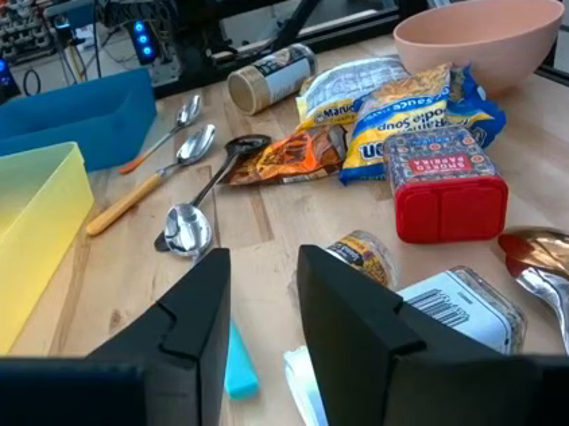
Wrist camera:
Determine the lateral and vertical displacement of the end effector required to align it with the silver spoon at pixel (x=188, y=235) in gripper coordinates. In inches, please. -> Left 1.6 in / down 4.1 in.
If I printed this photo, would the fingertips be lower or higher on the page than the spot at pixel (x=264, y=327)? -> Higher.
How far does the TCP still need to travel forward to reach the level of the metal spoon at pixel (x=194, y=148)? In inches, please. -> 15.2 in.
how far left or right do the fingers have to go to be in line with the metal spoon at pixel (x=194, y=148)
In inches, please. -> Left 1.7 in.
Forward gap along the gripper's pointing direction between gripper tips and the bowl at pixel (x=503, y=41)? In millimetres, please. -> 300 mm.
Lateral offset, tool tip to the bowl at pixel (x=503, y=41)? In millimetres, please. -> Right 231 mm.
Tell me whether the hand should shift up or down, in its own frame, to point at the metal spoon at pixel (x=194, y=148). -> Down.
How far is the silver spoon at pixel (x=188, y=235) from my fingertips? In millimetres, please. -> 253 mm.
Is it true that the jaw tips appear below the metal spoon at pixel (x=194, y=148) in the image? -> Yes.
